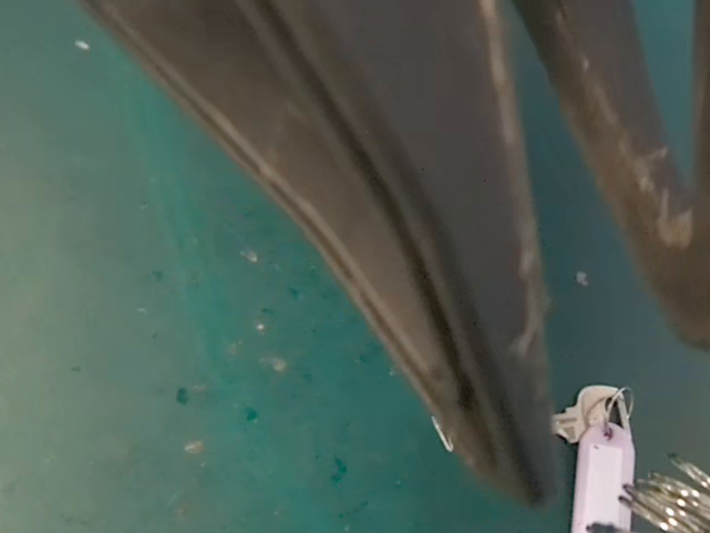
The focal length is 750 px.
Between the surface at (249, 351) and the surface at (51, 268), the distance is 5.3cm.
The vector from the surface at (19, 492) to the surface at (26, 263) has a length of 5.7cm.
The estimated depth of the surface at (205, 296) from the camera is 24.8cm.
The z-distance from the camera to the surface at (19, 492) is 22.5cm.
Straight-line distance, the surface at (175, 365) to the surface at (16, 184): 6.1cm.
Measured from the camera, the surface at (26, 263) is 24.3cm away.
The surface at (175, 365) appears at a camera distance of 24.1cm.
Along the camera's viewing axis, the surface at (249, 351) is 24.5cm out.
